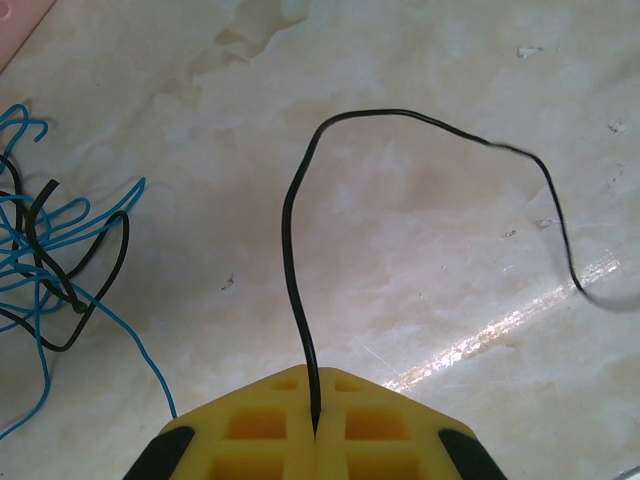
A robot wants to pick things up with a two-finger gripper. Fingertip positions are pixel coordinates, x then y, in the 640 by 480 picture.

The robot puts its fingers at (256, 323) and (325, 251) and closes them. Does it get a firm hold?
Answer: Yes

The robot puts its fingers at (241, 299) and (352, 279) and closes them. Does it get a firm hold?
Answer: Yes

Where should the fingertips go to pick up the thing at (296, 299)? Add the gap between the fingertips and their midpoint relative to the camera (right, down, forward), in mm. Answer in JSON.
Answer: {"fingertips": [[269, 228], [325, 330]], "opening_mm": 49, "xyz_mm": [-6, 15, 165]}

